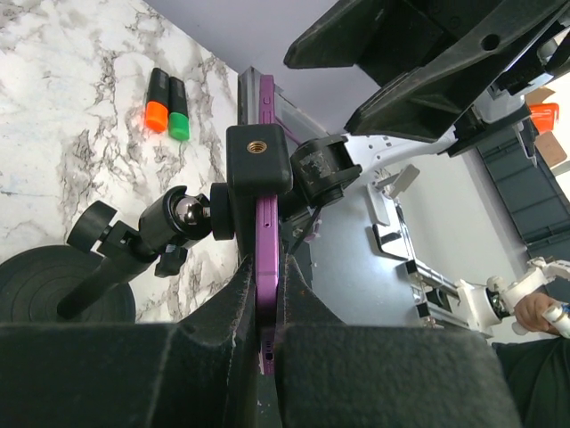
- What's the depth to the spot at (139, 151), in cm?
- 40.9cm.
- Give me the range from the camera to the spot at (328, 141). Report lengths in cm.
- 46.2cm.
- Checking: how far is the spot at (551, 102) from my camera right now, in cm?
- 217.1cm.
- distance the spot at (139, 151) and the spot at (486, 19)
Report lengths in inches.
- 14.3in.
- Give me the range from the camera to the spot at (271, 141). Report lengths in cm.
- 13.7cm.
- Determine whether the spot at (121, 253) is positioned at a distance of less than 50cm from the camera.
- Yes.
